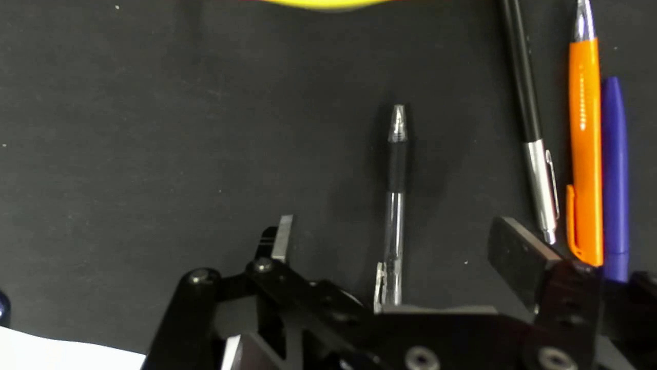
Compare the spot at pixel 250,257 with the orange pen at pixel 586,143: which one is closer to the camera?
The orange pen at pixel 586,143
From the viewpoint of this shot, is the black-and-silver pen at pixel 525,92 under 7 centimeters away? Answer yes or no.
No
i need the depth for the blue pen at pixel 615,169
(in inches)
6.1 inches
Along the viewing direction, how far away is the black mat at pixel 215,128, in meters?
0.165 meters
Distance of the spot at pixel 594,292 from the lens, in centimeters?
9.4 centimeters
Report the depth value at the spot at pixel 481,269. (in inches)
7.6 inches
